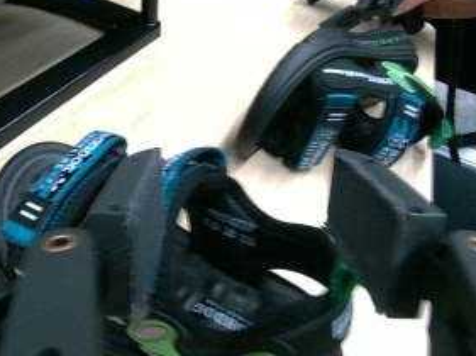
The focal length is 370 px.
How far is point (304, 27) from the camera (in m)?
0.437
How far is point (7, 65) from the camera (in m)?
0.310
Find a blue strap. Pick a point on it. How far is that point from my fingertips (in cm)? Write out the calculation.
Where the fingertips would meet: pixel (246, 177), depth ≈ 11.4 cm
Blue strap: pixel (97, 155), depth ≈ 16.5 cm
Forward = object depth - fingertip depth = 16.5 - 11.4 = 5.1 cm
Right of the fingertips ≈ -6.3 cm
Down from the fingertips ≈ -0.6 cm
Total distance = sqrt(forward^2 + right^2 + down^2) = sqrt(5.1^2 + (-6.3)^2 + (-0.6)^2) = 8.1 cm
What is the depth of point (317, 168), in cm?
27.5
